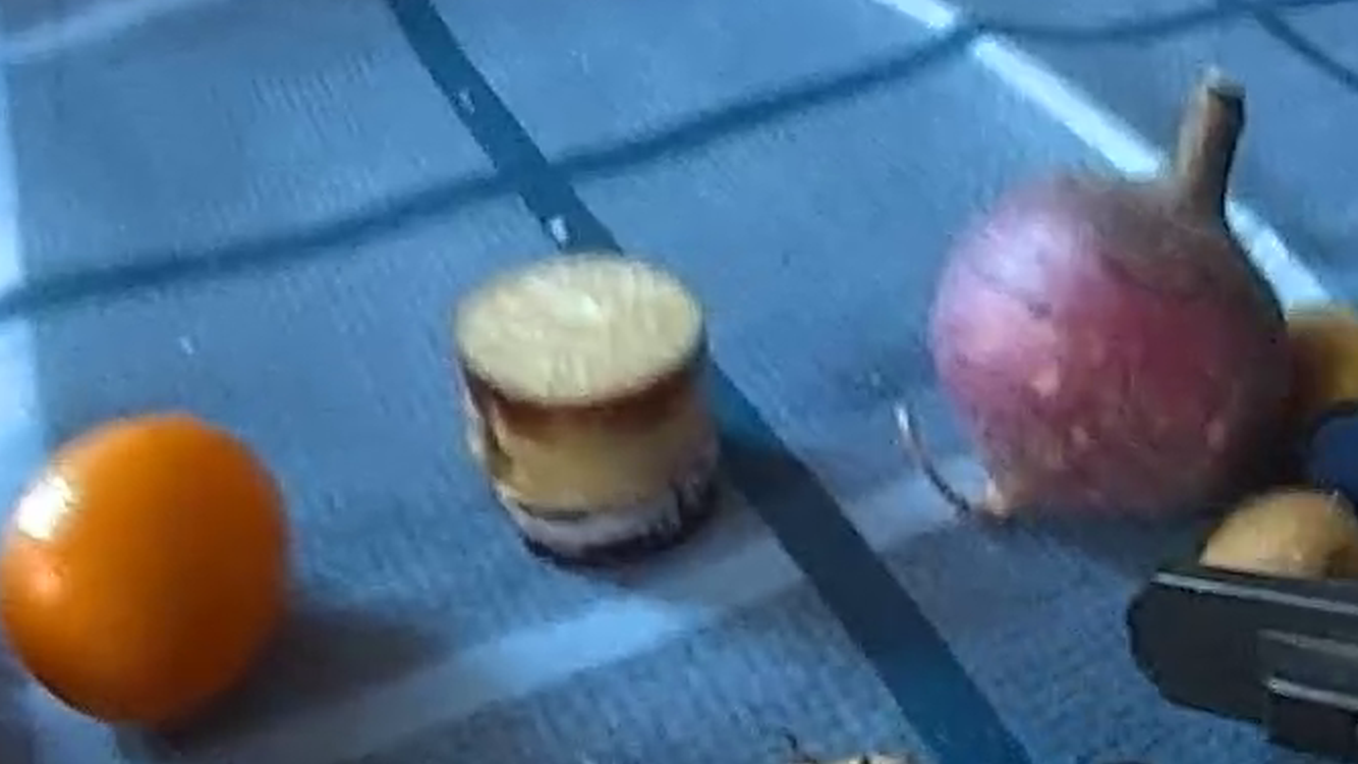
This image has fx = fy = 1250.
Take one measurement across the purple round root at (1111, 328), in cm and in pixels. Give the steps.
Real span ~ 4.7 cm
Edge pixels: (1074, 172), (1159, 523)
Span in the image = sqrt((1159 - 1074)**2 + (523 - 172)**2) = 361 px
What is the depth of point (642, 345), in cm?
15.7
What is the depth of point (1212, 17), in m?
0.29
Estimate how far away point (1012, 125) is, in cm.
23.9
